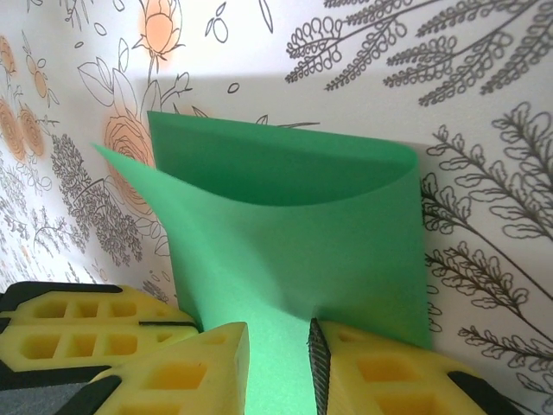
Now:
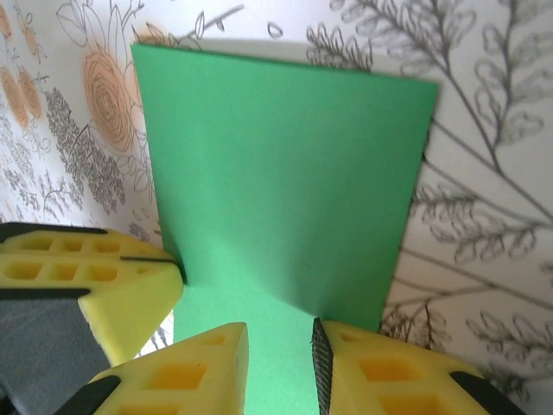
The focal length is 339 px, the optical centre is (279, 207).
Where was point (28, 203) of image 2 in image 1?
[15, 230]
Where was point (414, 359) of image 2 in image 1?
on the gripper
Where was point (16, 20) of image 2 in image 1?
[25, 61]
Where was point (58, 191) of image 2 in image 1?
[55, 229]
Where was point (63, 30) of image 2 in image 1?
[84, 85]
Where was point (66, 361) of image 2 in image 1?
out of view
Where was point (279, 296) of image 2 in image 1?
hidden
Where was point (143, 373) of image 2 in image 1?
on the gripper
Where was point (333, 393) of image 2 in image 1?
on the gripper
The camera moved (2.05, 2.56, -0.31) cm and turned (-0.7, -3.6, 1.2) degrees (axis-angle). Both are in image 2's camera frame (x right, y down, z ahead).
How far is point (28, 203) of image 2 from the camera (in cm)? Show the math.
Same point in image 1: (15, 230)
Lens distortion: small
Corrected for the turn = (15, 230) rotated by (0.7, 3.6, -1.2) degrees = (48, 230)
Disparity in y = 230 - 203 = 27 px
Pixels from centre = 230 - 207 = 23 px
Depth = (focal length * move down - pixels from centre * move ahead) / disparity = (339 * 2.56 - 23 * (-0.31)) / 27 = (867.84 - (-7.13)) / 27 = 874.97 / 27 = 32.4 cm
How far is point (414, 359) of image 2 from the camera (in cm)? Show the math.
Same point in image 1: it moves with the camera, so can't triangulate
Estimated depth: about 6.7 cm
